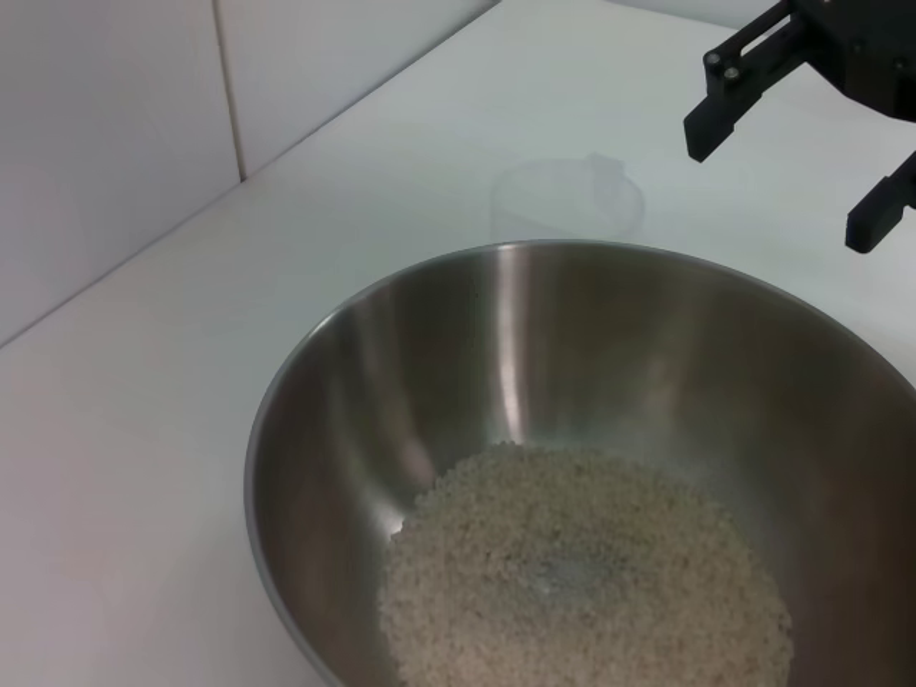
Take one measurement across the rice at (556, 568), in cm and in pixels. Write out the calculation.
Physical span ≈ 14.2 cm
Endpoints: (385, 568), (762, 568)
Span in pixels = 762 − 385 = 377 px
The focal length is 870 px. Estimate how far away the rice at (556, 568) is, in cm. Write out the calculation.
Depth = focal length × physical span / span in pixels = 870 × 14.2 / 377 = 32.8 cm
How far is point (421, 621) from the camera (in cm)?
31.8
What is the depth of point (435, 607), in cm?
32.2
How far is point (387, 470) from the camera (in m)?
0.347
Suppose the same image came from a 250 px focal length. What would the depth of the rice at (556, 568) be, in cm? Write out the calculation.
Depth = focal length × physical span / span in pixels = 250 × 14.2 / 377 = 9.4 cm
